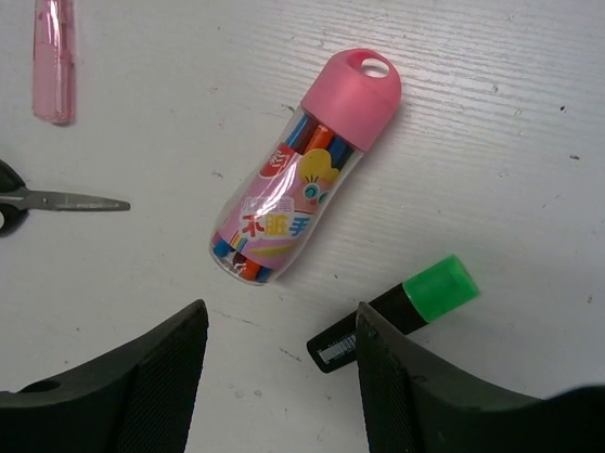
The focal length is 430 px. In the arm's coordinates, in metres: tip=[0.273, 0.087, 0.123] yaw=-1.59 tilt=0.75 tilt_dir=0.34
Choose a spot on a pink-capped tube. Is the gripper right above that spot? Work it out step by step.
Pink-capped tube: pixel (53, 35)
Spot straight below the gripper: (348, 256)
Error right in the image ≈ -0.198 m
Error up in the image ≈ 0.139 m
Image right, in the arm's axes = (cos(yaw), sin(yaw)) = (cos(-1.59), sin(-1.59)) = (-0.019, -1.000)
Image up, in the arm's axes = (-sin(yaw), cos(yaw)) = (1.000, -0.019)
Move = error right · image right + error up · image up = -0.198 · (-0.019, -1.000) + 0.139 · (1.000, -0.019) = (0.143, 0.195) m
Goal = tip + move = (0.273, 0.087) + (0.143, 0.195) = (0.416, 0.282) m
Length of the move = √(0.143² + 0.195²) = 0.242 m
Lined up (within 0.02 m)? 0.242 ≥ 0.02, so no
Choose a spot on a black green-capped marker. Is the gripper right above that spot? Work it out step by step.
Black green-capped marker: pixel (441, 288)
Spot straight below the gripper: (348, 256)
Error right in the image ≈ 0.054 m
Error up in the image ≈ -0.013 m
Image right, in the arm's axes = (cos(yaw), sin(yaw)) = (cos(-1.59), sin(-1.59)) = (-0.019, -1.000)
Image up, in the arm's axes = (-sin(yaw), cos(yaw)) = (1.000, -0.019)
Move = error right · image right + error up · image up = 0.054 · (-0.019, -1.000) + (-0.013) · (1.000, -0.019) = (-0.014, -0.054) m
Goal = tip + move = (0.273, 0.087) + (-0.014, -0.054) = (0.259, 0.033) m
Length of the move = √((-0.014)² + (-0.054)²) = 0.056 m
Lined up (within 0.02 m)? 0.056 ≥ 0.02, so no
